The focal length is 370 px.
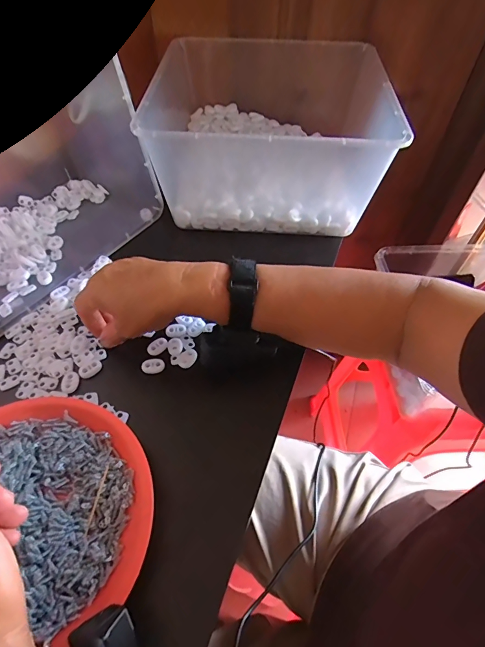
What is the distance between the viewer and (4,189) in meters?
0.499

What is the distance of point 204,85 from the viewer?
58.5 cm

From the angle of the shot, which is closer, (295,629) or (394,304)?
(394,304)

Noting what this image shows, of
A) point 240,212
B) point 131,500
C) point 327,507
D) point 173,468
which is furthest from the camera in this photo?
point 240,212

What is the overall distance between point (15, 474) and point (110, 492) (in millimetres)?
80

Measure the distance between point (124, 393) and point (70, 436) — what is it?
61mm

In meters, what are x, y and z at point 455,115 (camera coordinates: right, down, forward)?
(0.337, -0.328, 0.590)

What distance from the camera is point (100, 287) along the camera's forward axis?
338 mm

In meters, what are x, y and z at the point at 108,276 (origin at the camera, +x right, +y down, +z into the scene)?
(-0.121, -0.043, 0.339)

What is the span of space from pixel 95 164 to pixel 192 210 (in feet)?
0.522

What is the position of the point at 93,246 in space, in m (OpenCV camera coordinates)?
(-0.192, -0.099, 0.480)

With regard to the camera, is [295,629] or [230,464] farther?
[295,629]

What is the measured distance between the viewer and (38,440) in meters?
0.321

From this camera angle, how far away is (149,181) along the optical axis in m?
0.505

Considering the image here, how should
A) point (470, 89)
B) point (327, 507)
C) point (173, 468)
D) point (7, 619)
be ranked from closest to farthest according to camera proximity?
point (7, 619), point (173, 468), point (327, 507), point (470, 89)

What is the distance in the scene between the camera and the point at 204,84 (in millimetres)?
585

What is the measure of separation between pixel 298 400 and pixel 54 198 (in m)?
0.879

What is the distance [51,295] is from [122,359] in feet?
0.400

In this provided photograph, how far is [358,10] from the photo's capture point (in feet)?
1.759

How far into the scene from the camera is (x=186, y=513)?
30.7cm

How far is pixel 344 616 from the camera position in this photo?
32.8 cm

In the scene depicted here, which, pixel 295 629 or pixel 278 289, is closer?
pixel 278 289

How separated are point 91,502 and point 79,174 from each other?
456 mm
